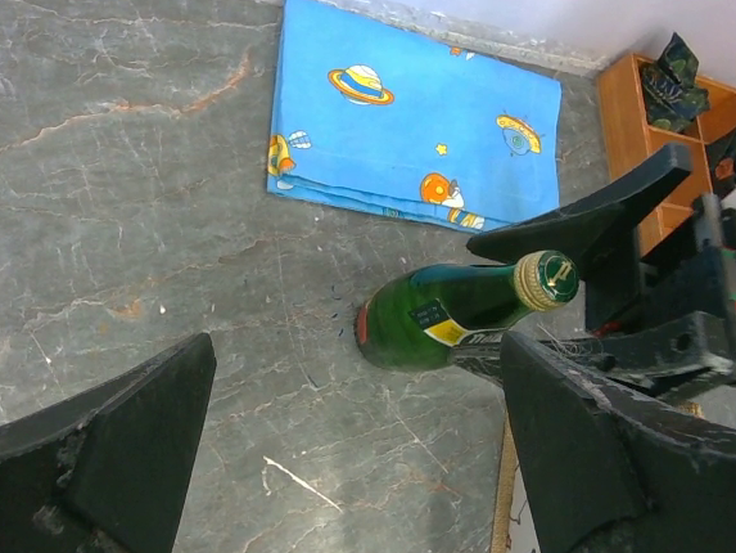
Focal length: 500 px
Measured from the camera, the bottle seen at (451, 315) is 10.9 in away.
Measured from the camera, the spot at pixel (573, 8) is 18.6 in away.
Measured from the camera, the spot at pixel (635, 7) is 18.8 in away.
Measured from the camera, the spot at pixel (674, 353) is 7.7 in away.
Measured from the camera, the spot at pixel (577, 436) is 3.7 in away.
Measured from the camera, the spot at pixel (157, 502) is 4.2 in away.
